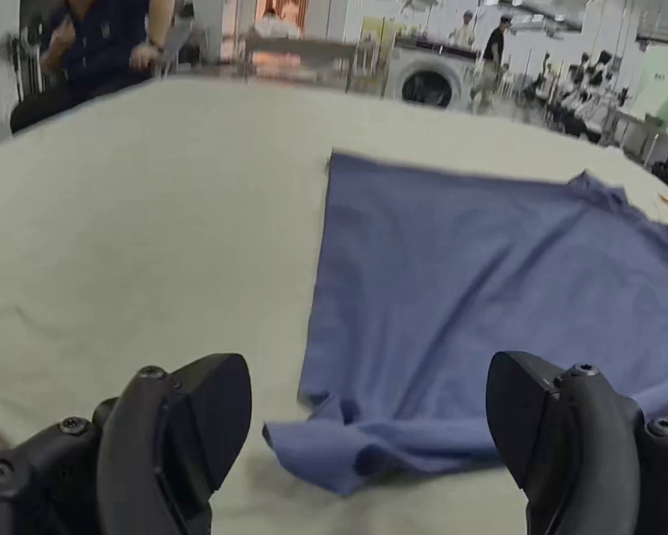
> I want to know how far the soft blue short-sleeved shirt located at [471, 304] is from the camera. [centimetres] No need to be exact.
29 centimetres
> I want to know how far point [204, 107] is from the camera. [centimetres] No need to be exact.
70 centimetres
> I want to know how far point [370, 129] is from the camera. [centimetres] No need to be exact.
68 centimetres
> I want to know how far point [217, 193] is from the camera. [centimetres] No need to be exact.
39 centimetres
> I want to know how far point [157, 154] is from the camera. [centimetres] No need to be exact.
46 centimetres
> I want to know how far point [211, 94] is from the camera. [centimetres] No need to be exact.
83 centimetres
